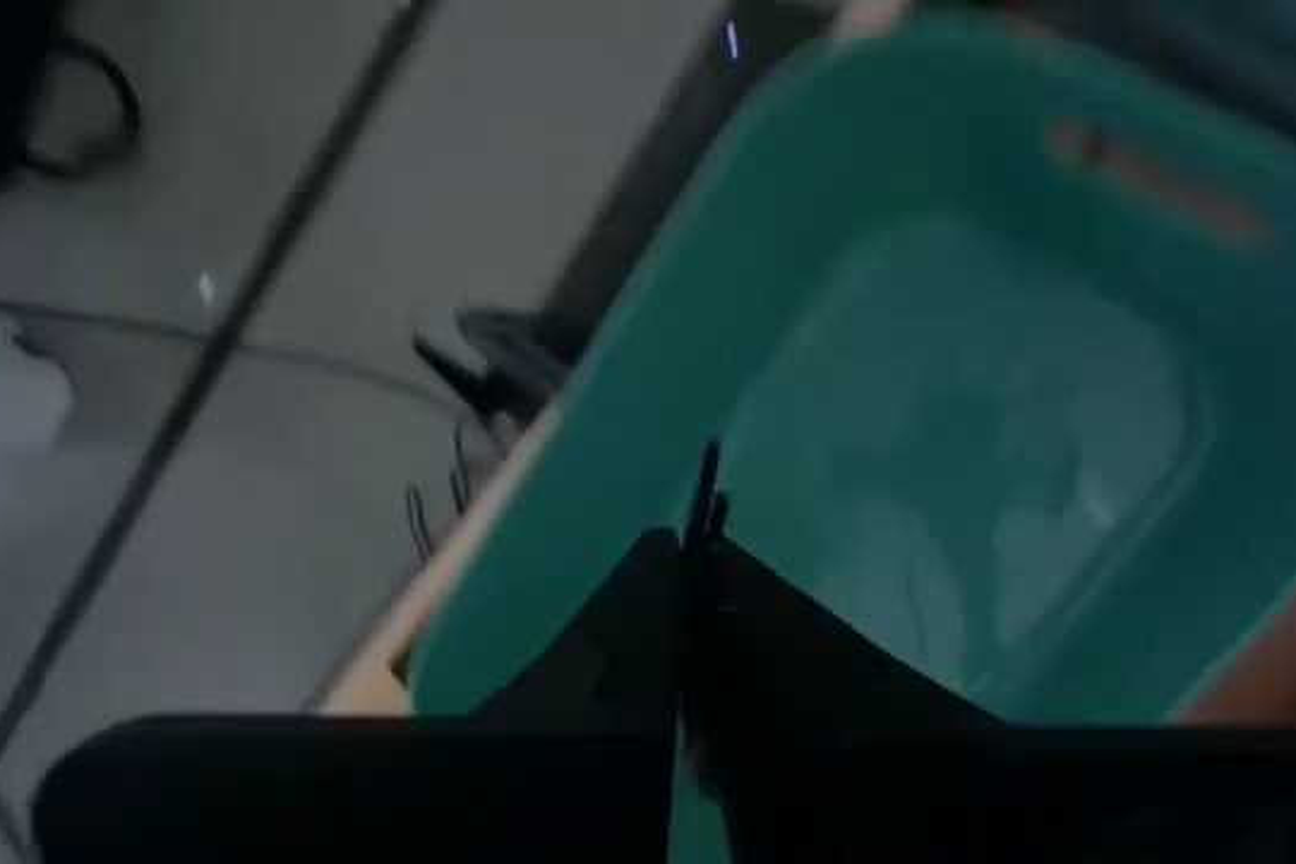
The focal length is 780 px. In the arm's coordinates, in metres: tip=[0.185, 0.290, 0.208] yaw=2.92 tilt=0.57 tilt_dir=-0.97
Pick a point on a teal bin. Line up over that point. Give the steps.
Teal bin: pixel (1002, 303)
Spot straight below the gripper: (890, 502)
Offset right in the image ≈ 0.041 m
Offset up in the image ≈ 0.074 m
Image right, in the arm's axes = (cos(yaw), sin(yaw)) = (cos(2.92), sin(2.92)) = (-0.976, 0.220)
Image up, in the arm's axes = (-sin(yaw), cos(yaw)) = (-0.220, -0.976)
Move = offset right × image right + offset up × image up = 0.041 × (-0.976, 0.220) + 0.074 × (-0.220, -0.976) = (-0.056, -0.063) m
Goal = tip + move = (0.185, 0.290) + (-0.056, -0.063) = (0.129, 0.227) m
Length of the move = √((-0.056)² + (-0.063)²) = 0.084 m
Lined up before the move (within 0.02 m)? 0.084 ≥ 0.02, so no
